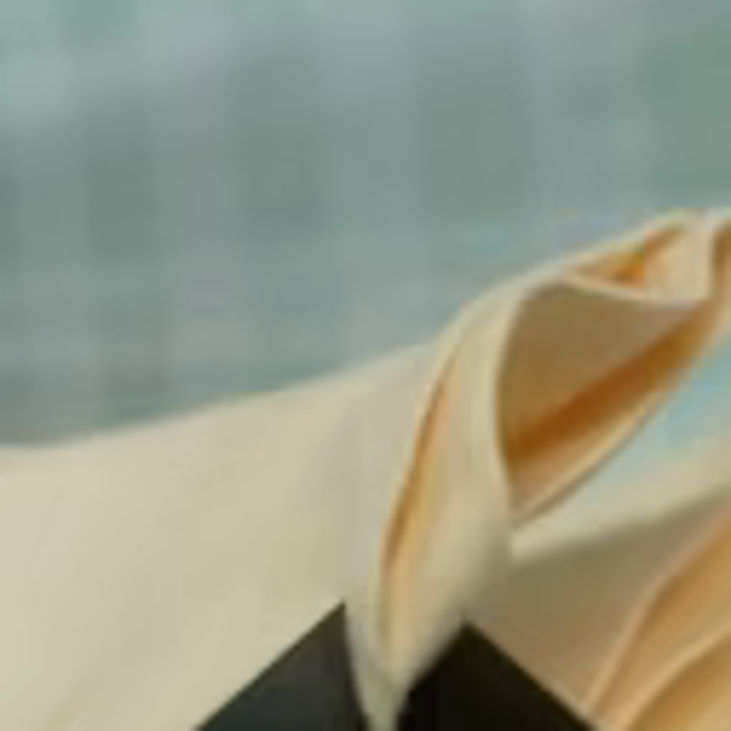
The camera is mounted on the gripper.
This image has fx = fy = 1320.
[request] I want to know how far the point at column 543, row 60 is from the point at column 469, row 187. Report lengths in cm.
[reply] 4.6
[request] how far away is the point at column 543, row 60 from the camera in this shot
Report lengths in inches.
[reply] 15.7
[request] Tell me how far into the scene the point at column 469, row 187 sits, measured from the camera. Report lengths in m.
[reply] 0.420
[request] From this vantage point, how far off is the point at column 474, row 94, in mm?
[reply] 415
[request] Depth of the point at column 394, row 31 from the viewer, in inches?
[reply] 16.8
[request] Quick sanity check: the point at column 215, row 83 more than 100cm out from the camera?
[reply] no
